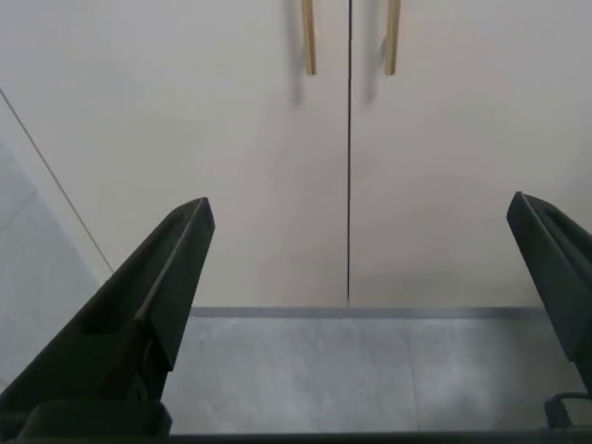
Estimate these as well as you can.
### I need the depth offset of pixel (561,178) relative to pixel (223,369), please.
approx. -26.7 centimetres

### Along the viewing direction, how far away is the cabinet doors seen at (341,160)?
approx. 48.3 centimetres

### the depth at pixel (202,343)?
approx. 78.1 centimetres

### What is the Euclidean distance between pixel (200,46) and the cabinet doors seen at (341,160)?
approx. 19.5 centimetres

